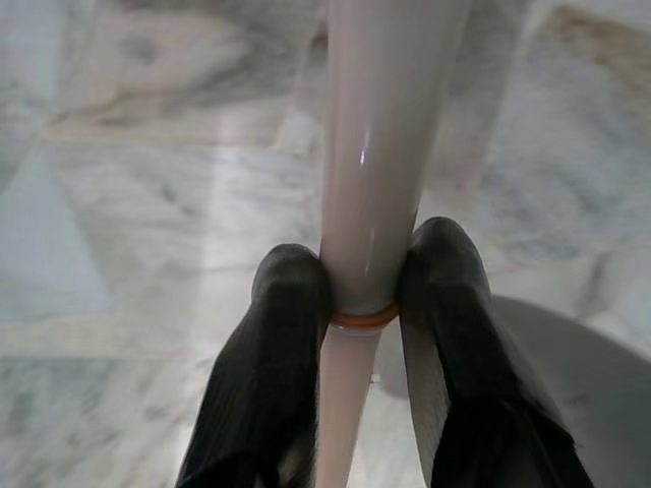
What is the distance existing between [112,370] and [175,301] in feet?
0.459

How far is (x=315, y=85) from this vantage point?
646 millimetres

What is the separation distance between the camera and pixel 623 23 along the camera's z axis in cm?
85.1

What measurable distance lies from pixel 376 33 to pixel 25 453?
30.89 inches

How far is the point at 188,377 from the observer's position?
0.631m

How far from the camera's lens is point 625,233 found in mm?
752

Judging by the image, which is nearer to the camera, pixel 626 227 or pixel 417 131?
pixel 417 131

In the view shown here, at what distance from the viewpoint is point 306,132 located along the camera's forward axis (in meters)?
0.643

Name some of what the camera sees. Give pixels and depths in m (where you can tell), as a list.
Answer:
- orange ring (362, 318)
- cream pole (381, 153): 0.076 m

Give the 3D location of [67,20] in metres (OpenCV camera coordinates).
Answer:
(-0.399, -0.339, 0.635)

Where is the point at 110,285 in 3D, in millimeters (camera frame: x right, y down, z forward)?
(-329, 66, 624)

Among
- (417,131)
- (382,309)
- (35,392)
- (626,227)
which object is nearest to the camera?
(417,131)

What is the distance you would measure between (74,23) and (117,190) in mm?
267

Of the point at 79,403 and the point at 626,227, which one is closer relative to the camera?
the point at 79,403

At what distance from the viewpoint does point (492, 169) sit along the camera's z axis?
27.49 inches

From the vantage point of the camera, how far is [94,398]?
2.029 ft

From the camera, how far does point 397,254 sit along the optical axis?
3.64 inches

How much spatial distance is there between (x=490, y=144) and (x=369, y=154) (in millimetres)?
708
